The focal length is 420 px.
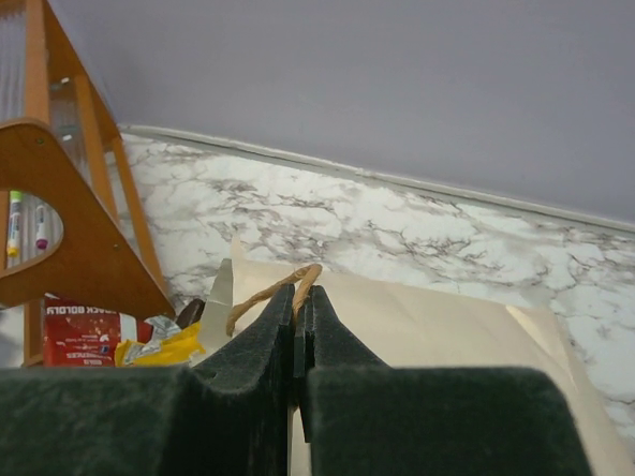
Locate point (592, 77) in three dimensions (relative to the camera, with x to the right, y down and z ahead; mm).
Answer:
(316, -184, 479)

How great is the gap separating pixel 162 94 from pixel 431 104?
0.529 meters

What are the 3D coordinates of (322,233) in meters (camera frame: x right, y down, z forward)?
(0.007, -0.007, 0.632)

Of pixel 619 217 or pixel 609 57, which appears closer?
pixel 609 57

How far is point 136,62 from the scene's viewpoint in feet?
2.605

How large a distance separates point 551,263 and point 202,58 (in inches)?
24.76

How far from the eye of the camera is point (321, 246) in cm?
61.5

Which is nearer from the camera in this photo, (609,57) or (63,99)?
(609,57)

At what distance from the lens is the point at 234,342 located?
0.092 meters

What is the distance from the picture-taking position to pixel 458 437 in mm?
30

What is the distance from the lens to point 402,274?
0.561 m

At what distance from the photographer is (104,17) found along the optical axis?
0.747 metres

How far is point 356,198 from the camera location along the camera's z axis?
672mm

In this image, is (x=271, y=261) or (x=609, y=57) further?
(x=271, y=261)

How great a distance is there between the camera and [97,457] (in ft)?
0.097

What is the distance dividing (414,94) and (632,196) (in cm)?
32.2

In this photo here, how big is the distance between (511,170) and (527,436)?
0.649 m
